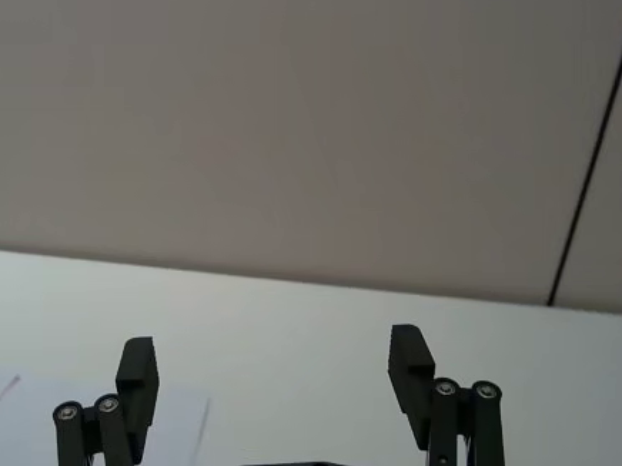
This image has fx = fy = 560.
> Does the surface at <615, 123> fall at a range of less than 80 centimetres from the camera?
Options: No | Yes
Yes
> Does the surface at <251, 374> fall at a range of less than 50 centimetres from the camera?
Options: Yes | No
Yes
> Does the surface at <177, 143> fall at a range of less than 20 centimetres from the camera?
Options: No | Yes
No
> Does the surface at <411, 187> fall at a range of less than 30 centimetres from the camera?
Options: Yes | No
No
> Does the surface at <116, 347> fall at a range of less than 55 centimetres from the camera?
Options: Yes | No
Yes
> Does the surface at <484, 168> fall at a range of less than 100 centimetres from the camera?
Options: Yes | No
Yes
